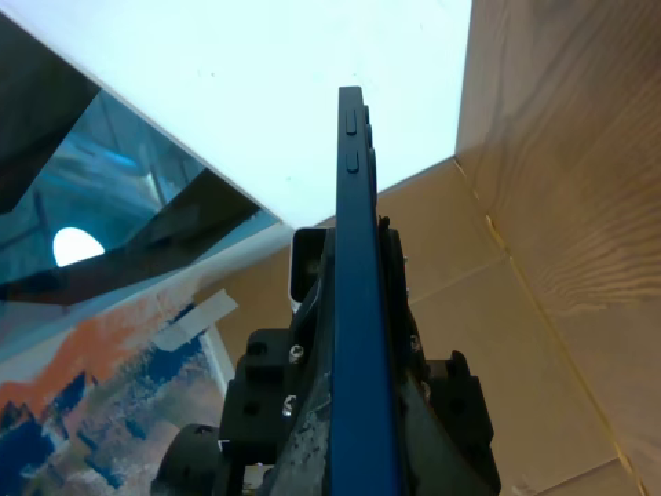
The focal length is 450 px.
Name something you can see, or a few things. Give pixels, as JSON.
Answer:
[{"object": "phone", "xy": [357, 248]}]

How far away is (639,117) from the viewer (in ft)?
0.988

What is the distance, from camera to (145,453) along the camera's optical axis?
87.6 cm

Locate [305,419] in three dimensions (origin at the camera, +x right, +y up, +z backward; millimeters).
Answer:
(-4, -28, -74)

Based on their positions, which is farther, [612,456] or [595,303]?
[612,456]

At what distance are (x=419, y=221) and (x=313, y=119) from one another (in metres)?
0.387

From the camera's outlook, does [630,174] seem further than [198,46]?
No

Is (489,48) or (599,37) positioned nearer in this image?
(599,37)

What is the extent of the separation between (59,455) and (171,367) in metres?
0.277

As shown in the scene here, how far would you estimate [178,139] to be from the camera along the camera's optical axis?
1.675ft

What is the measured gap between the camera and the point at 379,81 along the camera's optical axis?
1.791ft

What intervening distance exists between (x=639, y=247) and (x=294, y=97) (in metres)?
0.381

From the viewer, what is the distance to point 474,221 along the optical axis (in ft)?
2.810

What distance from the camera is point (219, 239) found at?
0.947 m

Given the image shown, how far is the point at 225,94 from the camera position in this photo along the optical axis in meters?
0.467

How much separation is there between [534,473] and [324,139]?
0.667 meters

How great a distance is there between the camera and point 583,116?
37.0 cm

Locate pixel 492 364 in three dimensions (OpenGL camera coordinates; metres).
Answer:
(0.297, -0.213, -0.805)
